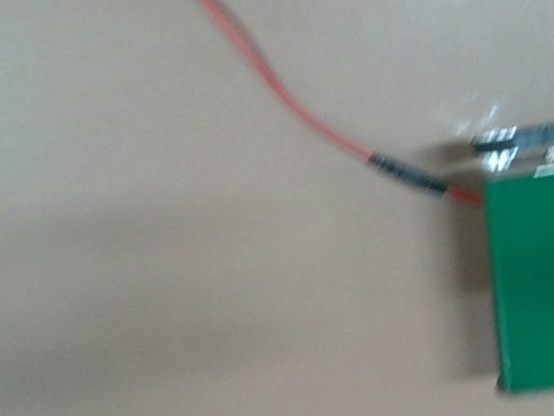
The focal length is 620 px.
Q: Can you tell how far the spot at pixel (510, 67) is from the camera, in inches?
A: 17 in, roughly.
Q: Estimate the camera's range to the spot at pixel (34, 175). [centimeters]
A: 46 cm, roughly.
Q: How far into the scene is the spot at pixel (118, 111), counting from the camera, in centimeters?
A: Approximately 45 cm.
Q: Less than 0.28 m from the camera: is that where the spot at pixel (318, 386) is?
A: no
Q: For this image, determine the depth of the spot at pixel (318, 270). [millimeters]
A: Roughly 465 mm from the viewpoint.
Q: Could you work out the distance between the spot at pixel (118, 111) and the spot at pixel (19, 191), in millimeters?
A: About 96 mm.
